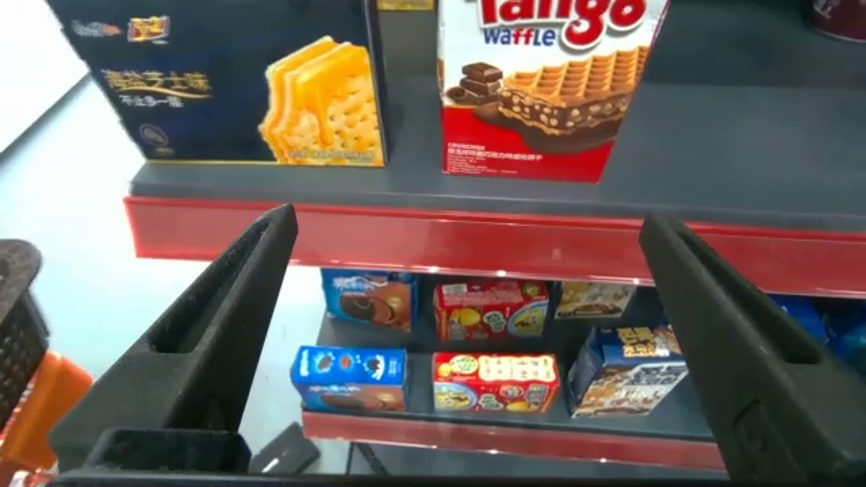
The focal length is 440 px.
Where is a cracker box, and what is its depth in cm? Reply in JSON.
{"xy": [244, 81], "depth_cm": 23.9}
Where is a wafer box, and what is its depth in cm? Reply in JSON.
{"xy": [550, 81], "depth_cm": 22.0}
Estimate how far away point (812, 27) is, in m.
0.394
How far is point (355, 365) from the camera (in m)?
0.533
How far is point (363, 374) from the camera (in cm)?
52.7
